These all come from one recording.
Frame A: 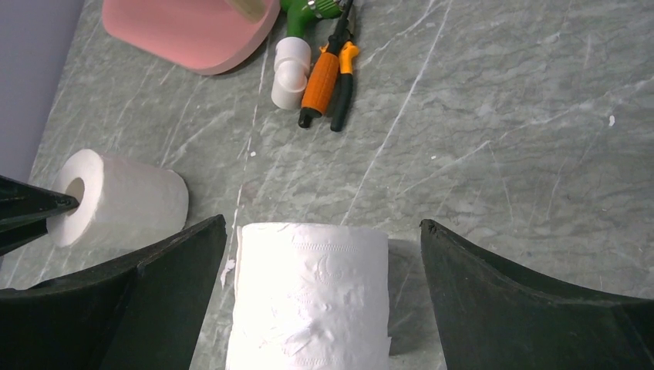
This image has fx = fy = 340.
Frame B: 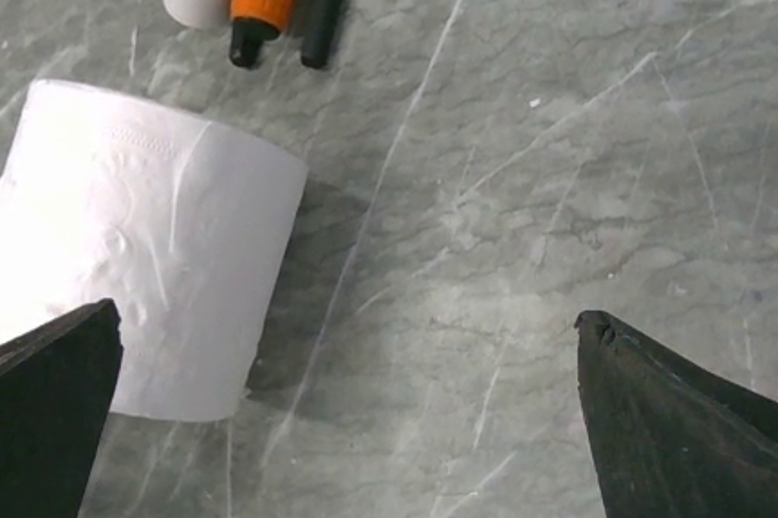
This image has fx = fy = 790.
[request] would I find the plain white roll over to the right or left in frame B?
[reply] left
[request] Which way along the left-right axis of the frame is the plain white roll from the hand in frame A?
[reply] left
